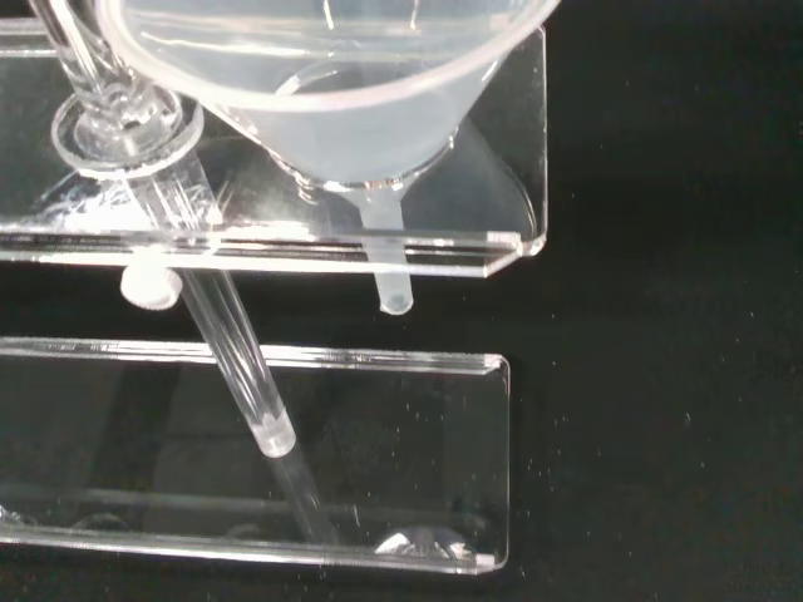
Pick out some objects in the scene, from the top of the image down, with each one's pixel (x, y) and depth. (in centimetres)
- clear glass tube: [124, 117]; 18.3 cm
- translucent plastic funnel: [360, 168]; 15.8 cm
- white plastic cap: [147, 285]; 19.5 cm
- clear acrylic rack: [399, 460]; 32.8 cm

